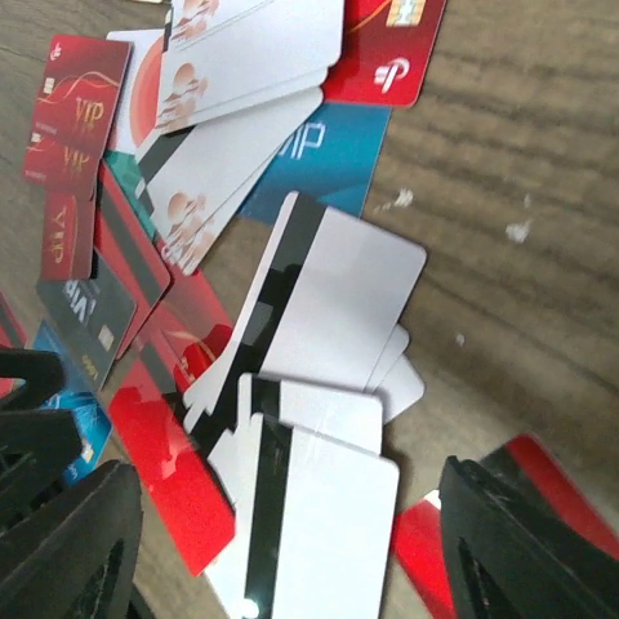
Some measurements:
Of the statements the white credit card near (288, 39) is nearer or the dark card near (90, 310) is nearer, regarding closeness to the lens, which one is an error? Return JSON. Answer: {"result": "the dark card is nearer"}
For someone standing across from the camera and looking straight back at it, is the red credit card near (379, 70) to the right or left of the dark card near (90, 310)? Return JSON. Answer: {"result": "left"}
If the arm must grab whichever item is horizontally nearer the right edge of the image, which does it take, the dark card near (90, 310) or the red credit card near (379, 70)? Return JSON. Answer: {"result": "the red credit card"}
Moving straight at a fixed speed, which of the white credit card near (288, 39) or the dark card near (90, 310) would take the camera more seconds to touch? Return JSON. Answer: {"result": "the dark card"}
A scanner reads this picture one horizontal line at a time, beginning with the top line. Which of the red credit card near (379, 70) or the dark card near (90, 310) does it reach first? Return JSON. Answer: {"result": "the red credit card"}
